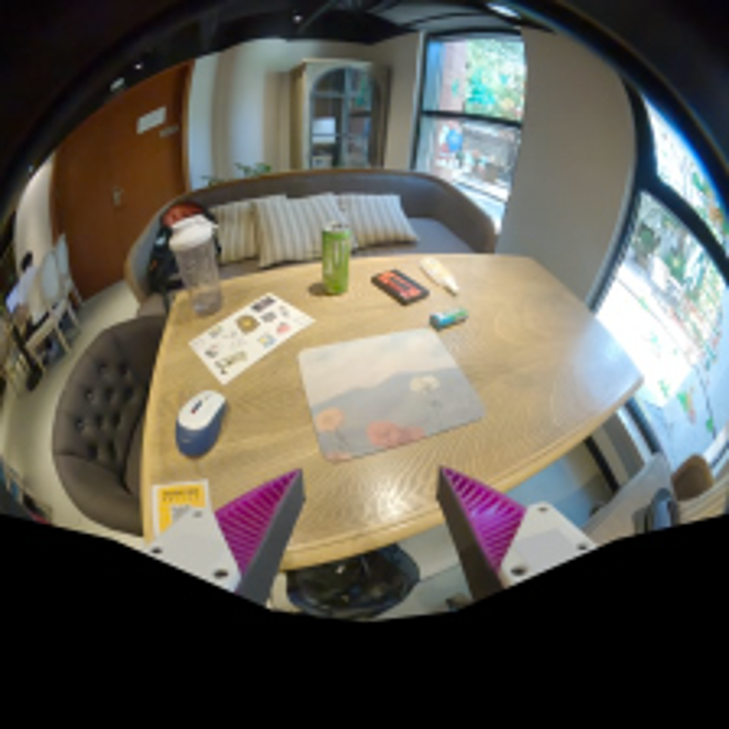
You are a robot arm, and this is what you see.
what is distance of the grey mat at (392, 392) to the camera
Approximately 43.7 cm

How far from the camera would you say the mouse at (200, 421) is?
Approximately 34.4 cm

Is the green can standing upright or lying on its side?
Standing upright

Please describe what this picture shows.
A two-fingered gripper faces a table holding a mouse, a floral mat, a green can, a clear bottle and a sheet of stickers, with a cushioned sofa behind it.

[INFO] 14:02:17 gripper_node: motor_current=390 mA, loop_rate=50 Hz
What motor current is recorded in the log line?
The recorded motor current is 390 mA.

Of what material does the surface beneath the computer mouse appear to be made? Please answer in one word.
Wood

